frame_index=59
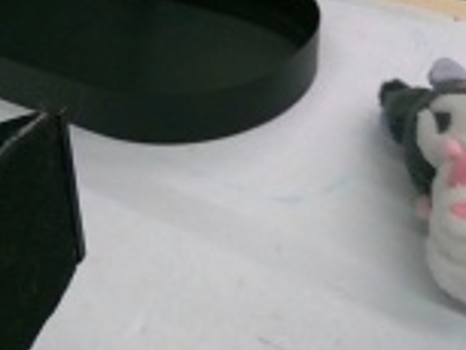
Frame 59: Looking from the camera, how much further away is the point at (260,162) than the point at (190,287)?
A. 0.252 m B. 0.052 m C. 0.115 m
B.
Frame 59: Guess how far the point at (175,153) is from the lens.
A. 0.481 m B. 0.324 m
B.
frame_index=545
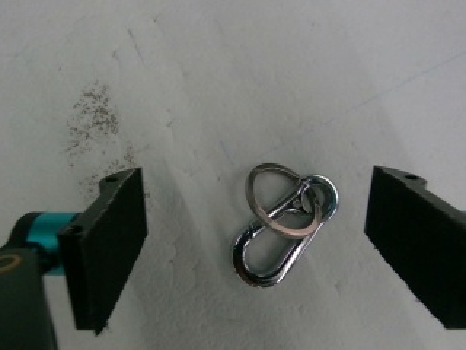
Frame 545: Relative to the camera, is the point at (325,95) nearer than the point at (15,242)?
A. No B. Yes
A.
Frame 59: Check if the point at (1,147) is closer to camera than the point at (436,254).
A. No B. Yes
B.
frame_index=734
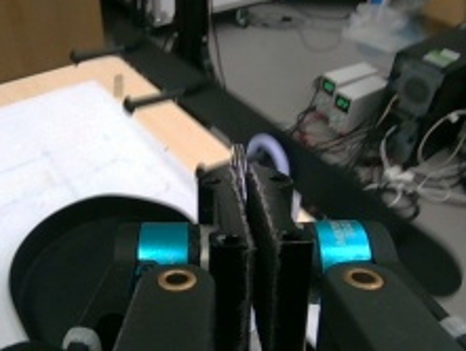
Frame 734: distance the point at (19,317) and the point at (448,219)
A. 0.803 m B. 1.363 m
B.
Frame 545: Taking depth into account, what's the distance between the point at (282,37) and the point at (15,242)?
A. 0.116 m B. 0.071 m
A.
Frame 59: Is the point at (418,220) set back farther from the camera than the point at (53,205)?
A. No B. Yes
B.
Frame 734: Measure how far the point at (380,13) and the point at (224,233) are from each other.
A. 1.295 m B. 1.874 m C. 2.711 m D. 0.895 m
C.
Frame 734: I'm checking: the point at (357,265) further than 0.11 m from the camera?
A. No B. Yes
A.
